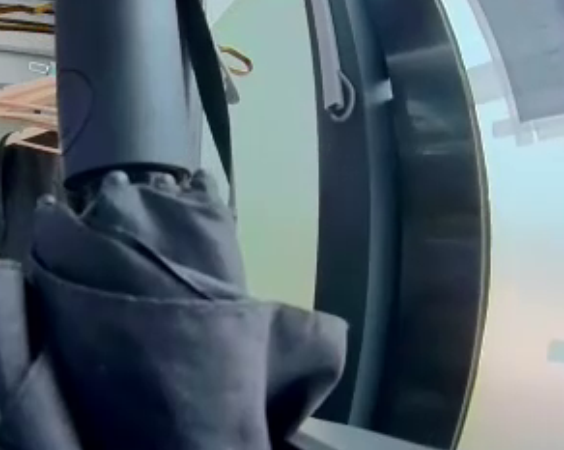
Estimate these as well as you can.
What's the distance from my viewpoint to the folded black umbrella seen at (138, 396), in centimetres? 5.5 cm.
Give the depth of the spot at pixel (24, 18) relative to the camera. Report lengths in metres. Maybe 0.259 m.
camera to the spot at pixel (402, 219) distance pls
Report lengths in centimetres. Depth: 36.2 cm.
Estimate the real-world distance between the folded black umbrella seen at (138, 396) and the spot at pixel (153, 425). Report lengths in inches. Looks like 0.3 in.
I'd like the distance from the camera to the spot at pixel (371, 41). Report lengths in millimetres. It's roughly 401 mm from the lens.
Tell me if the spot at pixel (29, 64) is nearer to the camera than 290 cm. Yes
